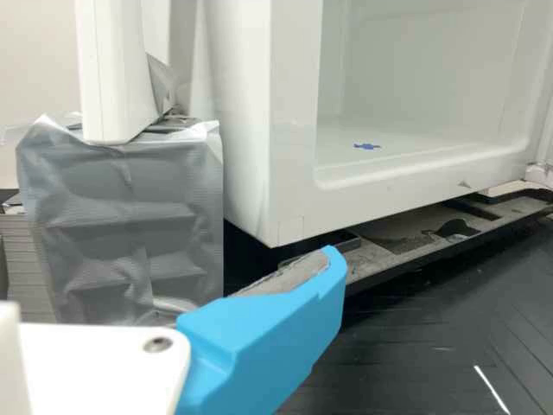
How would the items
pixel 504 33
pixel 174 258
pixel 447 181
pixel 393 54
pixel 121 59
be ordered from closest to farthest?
pixel 121 59
pixel 174 258
pixel 447 181
pixel 504 33
pixel 393 54

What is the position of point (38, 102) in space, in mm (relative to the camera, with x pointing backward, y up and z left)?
(-805, 222, 510)

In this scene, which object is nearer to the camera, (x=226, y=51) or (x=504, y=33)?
(x=226, y=51)

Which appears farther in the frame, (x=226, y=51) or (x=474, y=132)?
(x=474, y=132)

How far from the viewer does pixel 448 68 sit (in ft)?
1.41

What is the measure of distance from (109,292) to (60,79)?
77.1 cm

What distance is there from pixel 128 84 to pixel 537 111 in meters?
0.37

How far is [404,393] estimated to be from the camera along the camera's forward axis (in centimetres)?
17.9

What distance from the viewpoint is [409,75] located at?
0.47 meters

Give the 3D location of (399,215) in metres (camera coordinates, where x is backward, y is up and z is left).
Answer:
(-0.329, -0.007, -0.104)

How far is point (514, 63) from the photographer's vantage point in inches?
14.63

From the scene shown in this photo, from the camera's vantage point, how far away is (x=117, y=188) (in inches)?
7.48

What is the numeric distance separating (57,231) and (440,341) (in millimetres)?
211

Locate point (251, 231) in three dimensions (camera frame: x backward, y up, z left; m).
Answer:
(-0.242, -0.016, 0.019)

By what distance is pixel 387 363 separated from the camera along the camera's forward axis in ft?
0.65

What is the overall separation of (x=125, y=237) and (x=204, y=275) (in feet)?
0.16

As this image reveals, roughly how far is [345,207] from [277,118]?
8.4 cm

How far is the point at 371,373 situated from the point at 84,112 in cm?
18.7

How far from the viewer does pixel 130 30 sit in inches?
7.36

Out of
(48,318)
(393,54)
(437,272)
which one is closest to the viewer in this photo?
(48,318)

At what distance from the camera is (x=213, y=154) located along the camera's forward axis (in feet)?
0.64

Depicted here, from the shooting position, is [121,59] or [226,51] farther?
[226,51]

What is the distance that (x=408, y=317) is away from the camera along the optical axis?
23.1 centimetres
